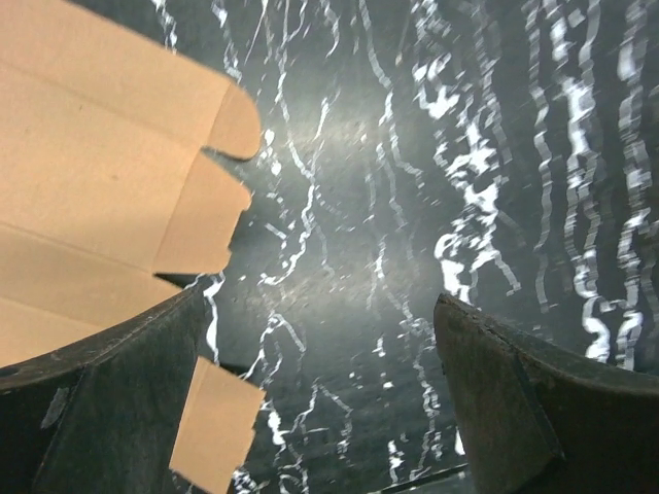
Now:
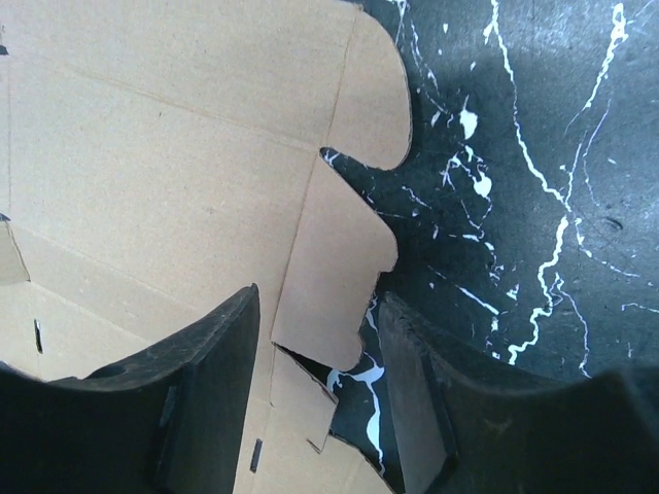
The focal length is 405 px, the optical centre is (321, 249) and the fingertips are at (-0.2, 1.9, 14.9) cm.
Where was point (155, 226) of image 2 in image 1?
[57, 187]
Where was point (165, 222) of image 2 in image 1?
[68, 184]
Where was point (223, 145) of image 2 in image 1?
[132, 136]
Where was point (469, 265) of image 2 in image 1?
[269, 209]
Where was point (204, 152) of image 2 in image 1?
[115, 138]
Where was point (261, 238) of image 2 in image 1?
[154, 198]
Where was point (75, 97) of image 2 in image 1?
out of view
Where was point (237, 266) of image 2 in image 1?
[132, 217]
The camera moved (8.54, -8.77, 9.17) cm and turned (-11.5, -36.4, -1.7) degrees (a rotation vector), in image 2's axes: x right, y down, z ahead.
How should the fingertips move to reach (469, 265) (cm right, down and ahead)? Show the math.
Same point in image 1: (269, 209)
Lens distortion: small
Without the rotation = (269, 209) rotated by (11.5, 36.4, 1.7) degrees = (554, 112)
Parallax in y = 112 − 265 = -153 px
Pixels from centre = 112 − 249 = -137 px
Depth = (focal length × move down − pixels from centre × move ahead) / parallax = (405 × (-8.77) − (-137) × 9.17) / (-153) = (-3551.85 − (-1256.29)) / (-153) = -2295.56 / (-153) = 15.0 cm
Right of the camera = (x − centre x) × depth / focal length = (469 − 321) × 15.0 / 405 = 5.5 cm
Down from the camera = (y − centre y) × depth / focal length = (265 − 249) × 15.0 / 405 = 0.6 cm
From the fingertips = (right, down, depth) − fingertips = (5.5, 0.6, 15.0) − (-0.2, 1.9, 14.9) = (5.7, -1.3, 0.1) cm
Is that point where the fingertips would close? no
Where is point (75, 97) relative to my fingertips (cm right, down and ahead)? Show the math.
Same point in image 1: out of view, so can't triangulate
Estimated depth ≈ 19.0 cm
Right of the camera ≈ -11.7 cm
Down from the camera ≈ -7.3 cm
From the fingertips = (right, down, depth) − fingertips = (-11.7, -7.3, 19.0) − (-0.2, 1.9, 14.9) = (-11.5, -9.2, 4.1) cm
Is that point where the fingertips would close? no
